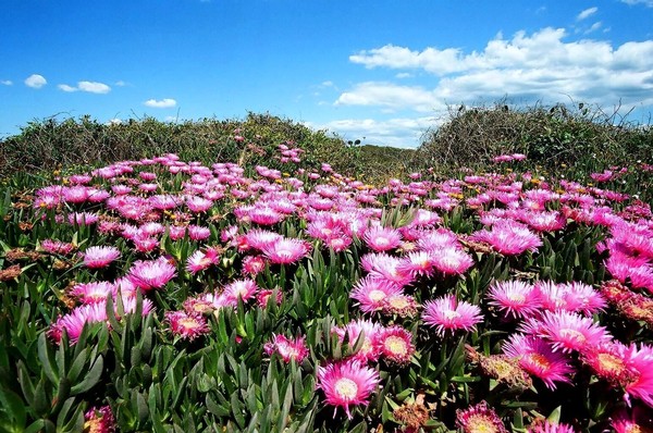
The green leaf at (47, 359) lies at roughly 59 centimeters from the camera.
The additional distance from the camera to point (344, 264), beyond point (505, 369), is 35 centimeters.
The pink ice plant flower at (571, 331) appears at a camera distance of 65 centimeters.
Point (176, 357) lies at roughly 68 centimeters from the camera.
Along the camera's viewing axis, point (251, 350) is 70 centimeters out.
